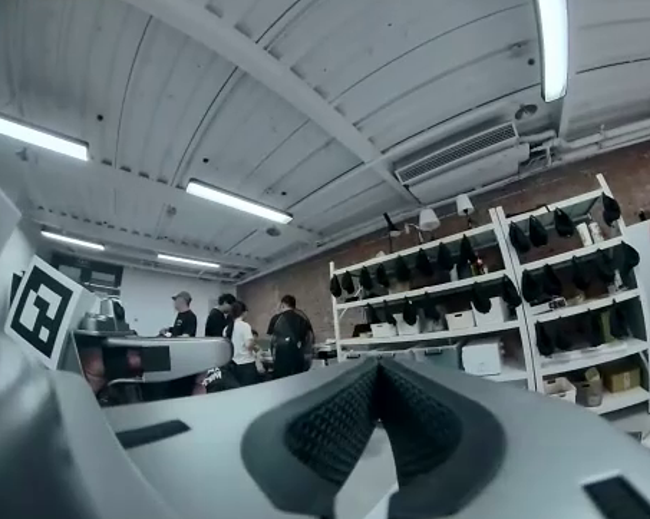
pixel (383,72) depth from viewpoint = 1.35 meters.
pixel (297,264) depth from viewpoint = 4.79 meters.
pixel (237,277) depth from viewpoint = 5.87 meters.
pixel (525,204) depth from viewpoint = 1.79 meters.
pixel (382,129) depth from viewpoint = 1.94 meters.
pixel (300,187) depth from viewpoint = 2.94 meters.
